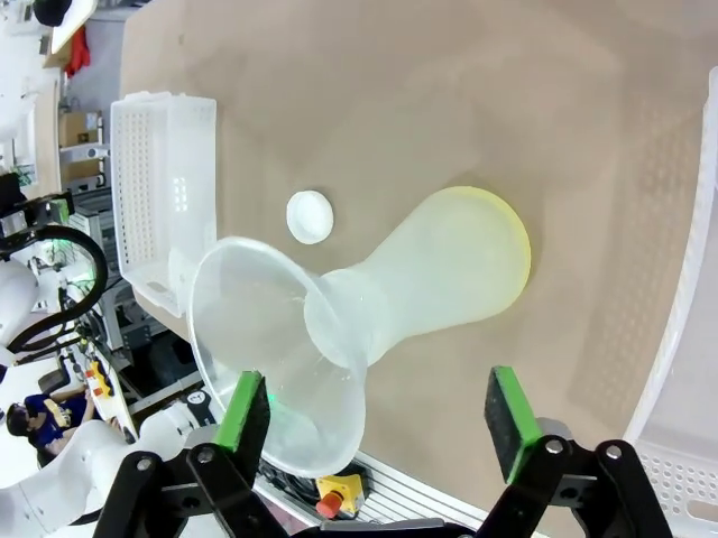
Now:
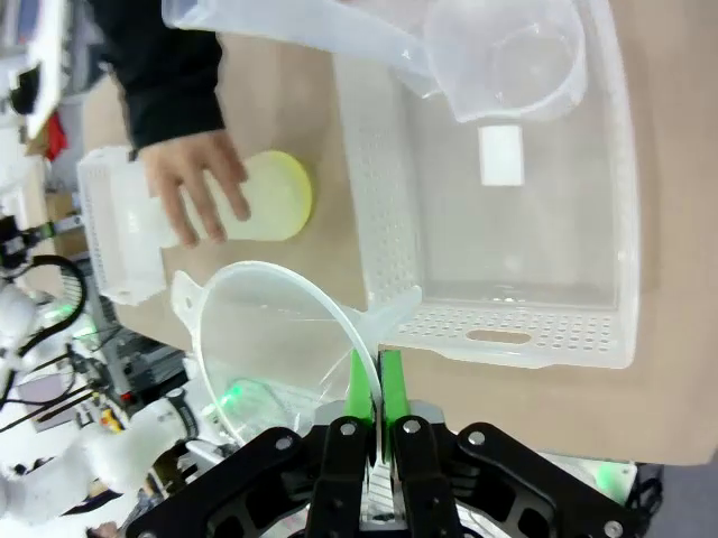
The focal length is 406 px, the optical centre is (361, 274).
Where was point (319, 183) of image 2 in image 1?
[543, 254]
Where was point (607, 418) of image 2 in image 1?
out of view
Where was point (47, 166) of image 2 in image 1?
[64, 81]
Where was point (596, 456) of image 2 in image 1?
out of view
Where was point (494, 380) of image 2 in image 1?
hidden
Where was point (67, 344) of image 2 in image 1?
[62, 289]
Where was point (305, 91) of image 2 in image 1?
[558, 113]
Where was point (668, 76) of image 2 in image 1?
out of view
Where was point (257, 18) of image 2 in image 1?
out of view
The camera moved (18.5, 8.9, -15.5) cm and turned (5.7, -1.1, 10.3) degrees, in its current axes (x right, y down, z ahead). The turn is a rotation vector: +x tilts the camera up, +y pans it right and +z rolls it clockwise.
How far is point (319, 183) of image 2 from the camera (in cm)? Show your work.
Match in image 1: (543, 254)
Lens distortion: too large to triangulate
Estimated depth ≈ 43.6 cm
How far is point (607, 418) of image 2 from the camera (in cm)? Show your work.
Match in image 1: out of view, so can't triangulate
Estimated depth ≈ 31.7 cm
